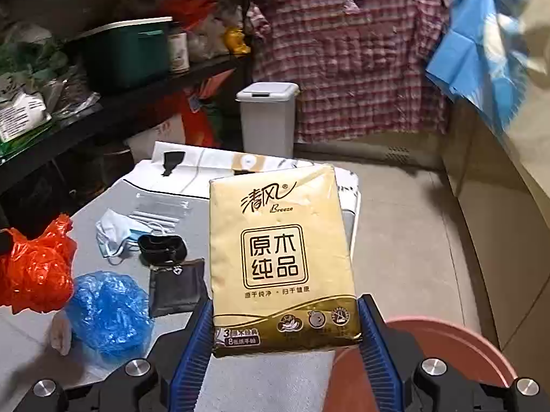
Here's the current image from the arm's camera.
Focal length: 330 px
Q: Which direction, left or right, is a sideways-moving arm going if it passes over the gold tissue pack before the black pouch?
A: Left
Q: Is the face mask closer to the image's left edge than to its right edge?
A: Yes
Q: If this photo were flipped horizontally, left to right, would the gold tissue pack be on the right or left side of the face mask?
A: Left
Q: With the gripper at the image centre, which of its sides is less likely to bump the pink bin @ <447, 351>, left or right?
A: Left
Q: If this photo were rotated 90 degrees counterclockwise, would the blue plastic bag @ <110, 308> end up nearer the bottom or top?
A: Bottom
